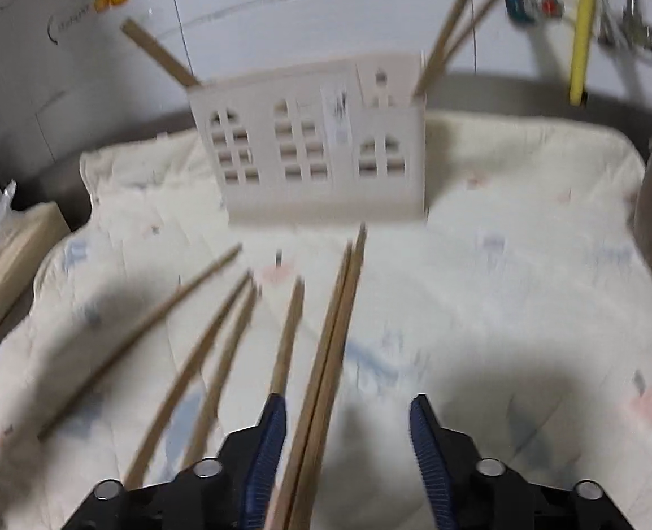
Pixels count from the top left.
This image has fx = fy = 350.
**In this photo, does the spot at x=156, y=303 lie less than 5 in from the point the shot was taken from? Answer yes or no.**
No.

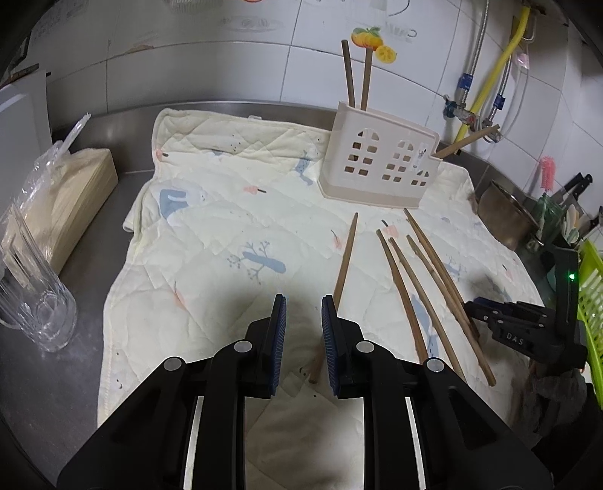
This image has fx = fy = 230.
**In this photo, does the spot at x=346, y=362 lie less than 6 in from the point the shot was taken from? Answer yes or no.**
Yes.

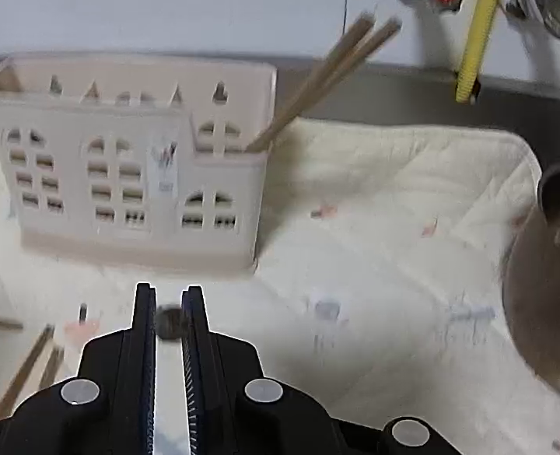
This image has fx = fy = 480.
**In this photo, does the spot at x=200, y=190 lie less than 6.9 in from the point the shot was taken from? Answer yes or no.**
No.

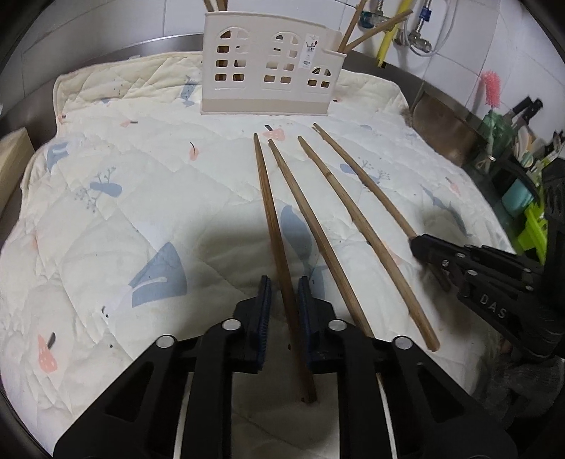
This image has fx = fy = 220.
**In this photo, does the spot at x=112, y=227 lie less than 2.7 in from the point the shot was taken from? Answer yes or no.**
No.

